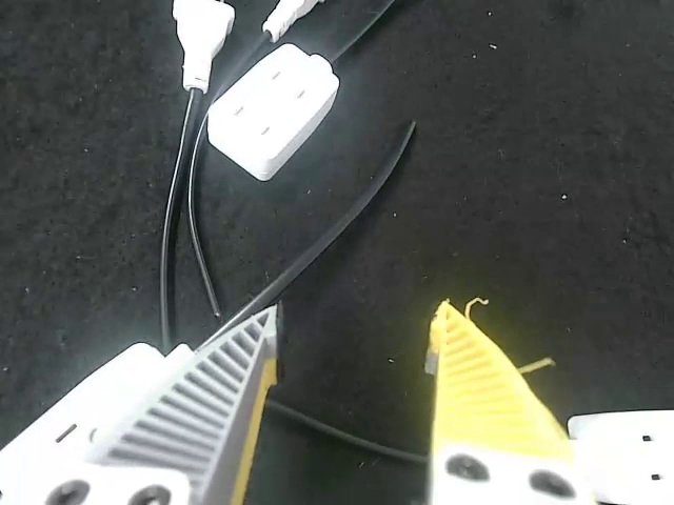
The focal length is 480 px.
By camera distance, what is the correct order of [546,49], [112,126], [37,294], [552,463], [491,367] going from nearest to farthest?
[552,463] < [491,367] < [37,294] < [112,126] < [546,49]

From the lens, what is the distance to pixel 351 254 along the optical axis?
0.179 metres

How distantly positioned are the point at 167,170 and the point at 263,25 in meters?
0.076

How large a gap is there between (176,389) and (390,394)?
8.9 centimetres

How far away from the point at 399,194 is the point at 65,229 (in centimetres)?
12.3

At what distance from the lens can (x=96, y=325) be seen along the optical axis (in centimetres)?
15.5

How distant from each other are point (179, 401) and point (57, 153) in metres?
0.124

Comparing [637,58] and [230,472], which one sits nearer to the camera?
[230,472]

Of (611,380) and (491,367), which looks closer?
(491,367)

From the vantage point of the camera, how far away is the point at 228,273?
0.551 ft

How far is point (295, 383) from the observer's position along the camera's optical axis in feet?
0.524

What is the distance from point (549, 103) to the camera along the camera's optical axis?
0.225m

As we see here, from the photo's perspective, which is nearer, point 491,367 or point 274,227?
point 491,367

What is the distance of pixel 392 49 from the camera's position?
219mm

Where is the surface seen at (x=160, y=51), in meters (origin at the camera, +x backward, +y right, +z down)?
(-0.195, -0.067, -0.080)

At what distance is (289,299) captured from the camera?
169 millimetres

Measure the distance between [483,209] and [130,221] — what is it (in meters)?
0.137

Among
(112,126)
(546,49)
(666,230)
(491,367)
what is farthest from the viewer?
(546,49)

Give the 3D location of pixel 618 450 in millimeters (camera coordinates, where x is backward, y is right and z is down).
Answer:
(-149, 91, 63)

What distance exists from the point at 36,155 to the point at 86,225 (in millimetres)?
33

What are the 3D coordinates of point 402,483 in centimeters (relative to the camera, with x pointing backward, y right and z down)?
(-15.4, 2.5, 7.6)

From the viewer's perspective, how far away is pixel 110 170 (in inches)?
6.83

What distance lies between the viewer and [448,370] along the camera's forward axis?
0.103 m
